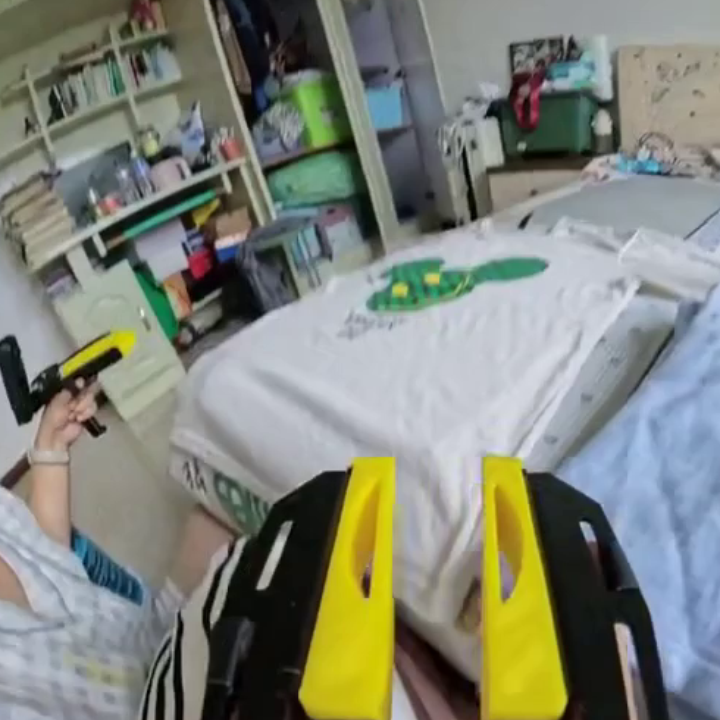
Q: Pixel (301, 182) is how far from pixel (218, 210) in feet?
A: 2.1
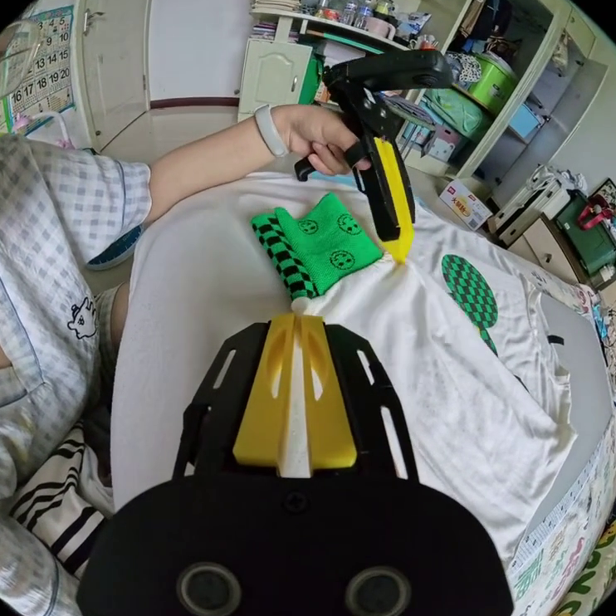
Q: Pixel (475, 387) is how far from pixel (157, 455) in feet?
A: 1.3
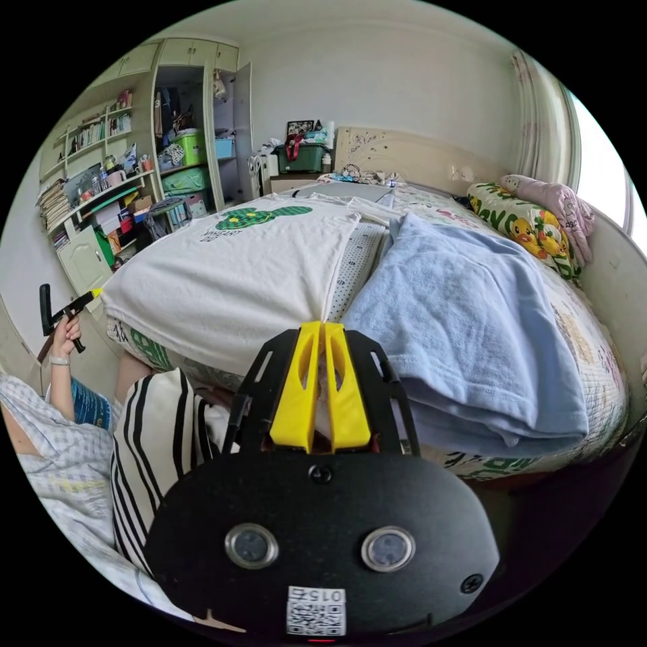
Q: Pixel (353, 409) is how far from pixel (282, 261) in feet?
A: 1.0
